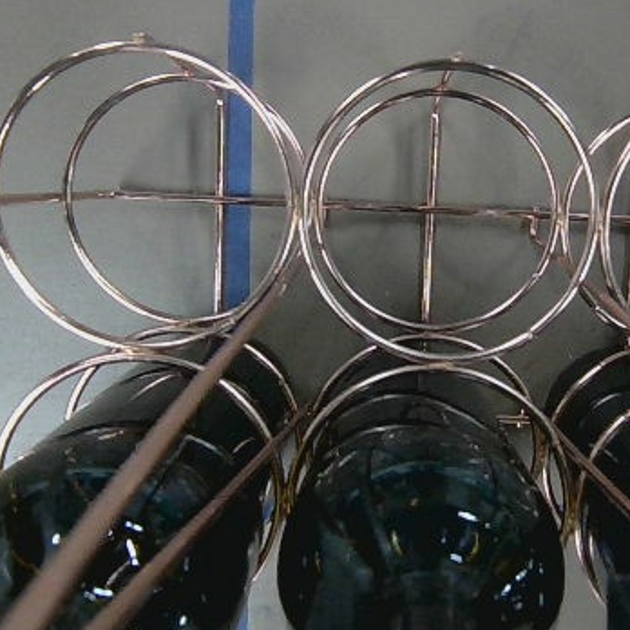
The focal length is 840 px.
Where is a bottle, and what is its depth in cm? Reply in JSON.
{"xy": [417, 482], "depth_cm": 18.2}
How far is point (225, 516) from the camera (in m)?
0.209
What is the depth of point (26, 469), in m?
0.202
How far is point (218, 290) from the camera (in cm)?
34.8
